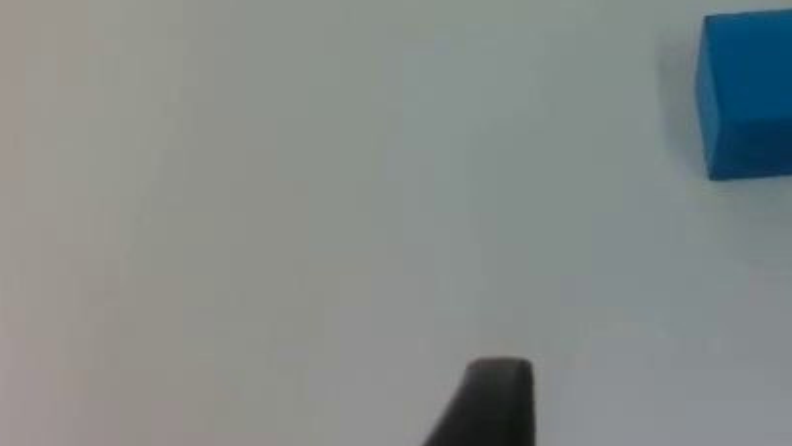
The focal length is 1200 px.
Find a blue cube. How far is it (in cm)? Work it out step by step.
Position in the image: (771, 93)
Endpoints: (764, 10), (778, 175)
Span in pixels = √((778 - 764)² + (175 - 10)²) = 166 px
Real span ≈ 6.5 cm
Depth = focal length · real span / span in pixels = 1200 · 6.5 / 166 = 47.0 cm
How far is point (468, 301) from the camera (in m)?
0.459
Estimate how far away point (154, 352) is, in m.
0.450
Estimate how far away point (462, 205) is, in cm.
48.1
